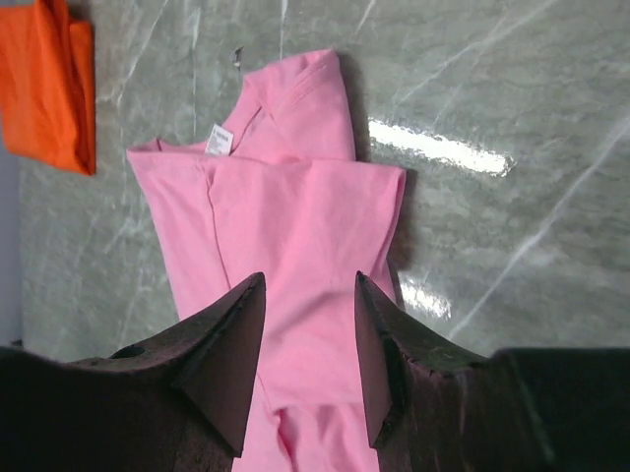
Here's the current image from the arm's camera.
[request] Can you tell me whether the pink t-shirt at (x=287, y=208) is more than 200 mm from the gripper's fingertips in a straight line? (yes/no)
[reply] no
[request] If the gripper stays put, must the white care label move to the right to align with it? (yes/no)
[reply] yes
